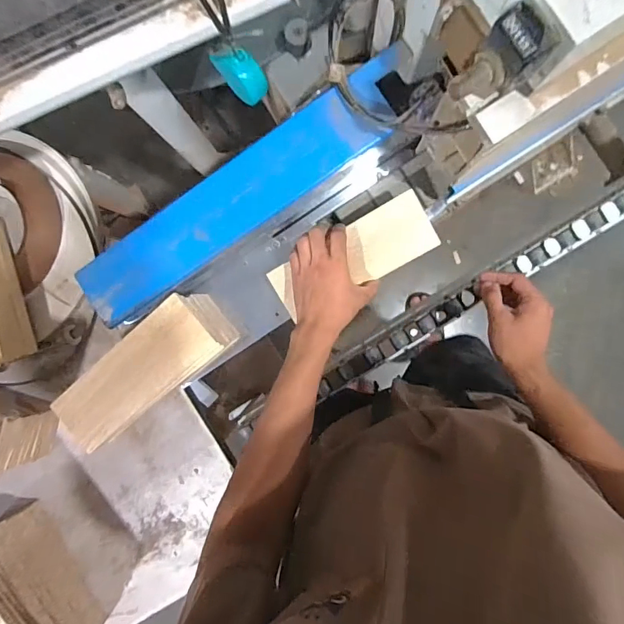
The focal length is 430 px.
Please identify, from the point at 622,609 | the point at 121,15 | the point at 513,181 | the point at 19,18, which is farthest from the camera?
the point at 513,181

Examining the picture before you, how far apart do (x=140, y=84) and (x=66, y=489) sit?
68.7cm

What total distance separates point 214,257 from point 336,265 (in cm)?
18.9

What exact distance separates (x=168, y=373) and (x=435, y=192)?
1.617ft

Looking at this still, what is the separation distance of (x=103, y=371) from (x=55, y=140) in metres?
1.230

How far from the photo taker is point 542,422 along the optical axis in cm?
53.4

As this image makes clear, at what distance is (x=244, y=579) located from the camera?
14.94 inches

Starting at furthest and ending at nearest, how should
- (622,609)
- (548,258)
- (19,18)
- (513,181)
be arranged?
(513,181), (548,258), (19,18), (622,609)

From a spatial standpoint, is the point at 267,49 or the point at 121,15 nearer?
the point at 121,15

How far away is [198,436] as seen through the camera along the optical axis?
747mm

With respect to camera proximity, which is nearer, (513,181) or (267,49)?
(267,49)

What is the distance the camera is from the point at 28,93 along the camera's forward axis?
1.449 ft

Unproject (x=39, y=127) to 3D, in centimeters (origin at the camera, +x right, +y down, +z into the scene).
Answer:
(-89.4, -60.3, 137.6)

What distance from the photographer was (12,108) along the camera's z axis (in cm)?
44.7

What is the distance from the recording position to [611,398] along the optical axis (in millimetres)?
1652

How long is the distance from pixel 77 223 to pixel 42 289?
132mm

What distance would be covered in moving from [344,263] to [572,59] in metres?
0.323

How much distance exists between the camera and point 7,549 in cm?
66.4

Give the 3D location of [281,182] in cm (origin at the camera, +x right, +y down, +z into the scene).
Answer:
(-4.5, -18.6, 62.0)

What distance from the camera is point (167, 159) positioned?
1.464m

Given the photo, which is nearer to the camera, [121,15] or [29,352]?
[121,15]

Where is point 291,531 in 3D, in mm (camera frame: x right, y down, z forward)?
(-26, 260, 513)

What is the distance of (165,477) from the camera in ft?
2.505
